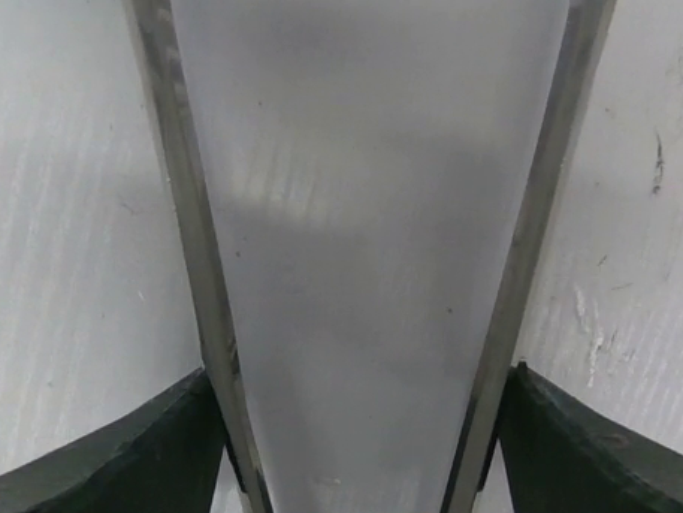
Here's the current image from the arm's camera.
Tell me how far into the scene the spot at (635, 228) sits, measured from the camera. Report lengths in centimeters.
Estimated at 14.7 centimeters.
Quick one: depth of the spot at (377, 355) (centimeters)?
I'd say 15.2 centimeters.
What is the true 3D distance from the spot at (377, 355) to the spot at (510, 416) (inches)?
Looks like 1.3 inches.
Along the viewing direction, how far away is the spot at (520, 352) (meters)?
The spot at (520, 352) sits about 0.151 meters away.
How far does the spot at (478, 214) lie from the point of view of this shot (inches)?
Depth: 5.8 inches.
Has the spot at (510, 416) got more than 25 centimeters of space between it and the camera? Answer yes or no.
No
